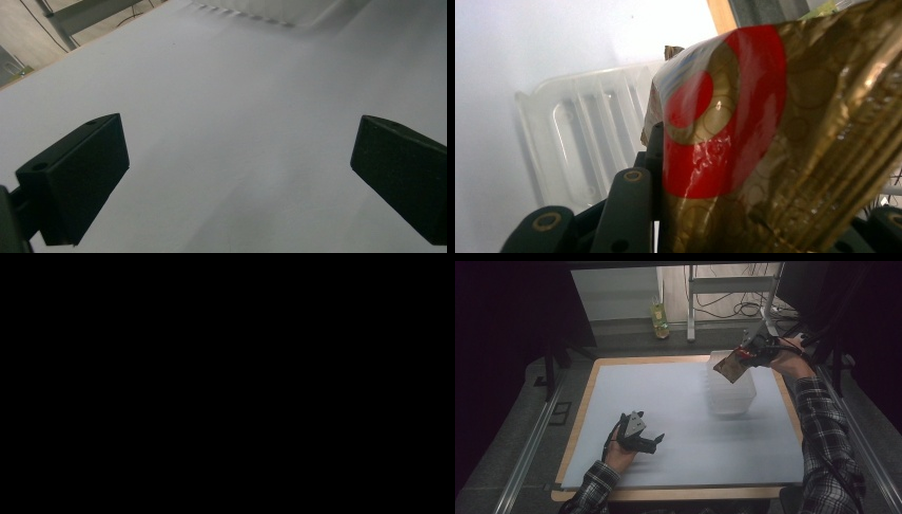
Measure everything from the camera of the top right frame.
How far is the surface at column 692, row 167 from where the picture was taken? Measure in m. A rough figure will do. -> 0.07 metres
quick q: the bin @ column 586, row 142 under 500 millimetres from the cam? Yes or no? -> yes
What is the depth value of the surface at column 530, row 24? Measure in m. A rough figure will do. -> 0.26 metres
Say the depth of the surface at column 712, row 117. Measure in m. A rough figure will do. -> 0.07 metres
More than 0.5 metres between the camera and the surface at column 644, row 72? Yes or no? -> no
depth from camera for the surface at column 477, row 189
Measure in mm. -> 221 millimetres
